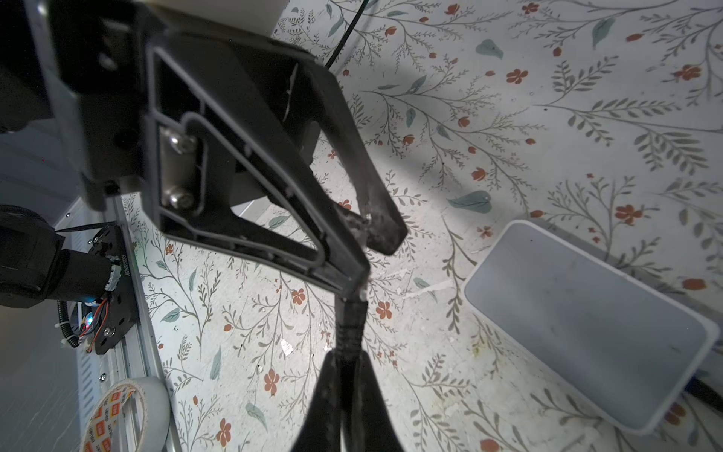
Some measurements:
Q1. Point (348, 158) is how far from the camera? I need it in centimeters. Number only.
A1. 10.2

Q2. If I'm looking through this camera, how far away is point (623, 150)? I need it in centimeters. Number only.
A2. 18.5

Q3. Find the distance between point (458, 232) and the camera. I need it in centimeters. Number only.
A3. 21.2

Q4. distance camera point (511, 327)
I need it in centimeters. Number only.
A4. 15.8

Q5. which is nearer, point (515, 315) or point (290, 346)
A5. point (515, 315)

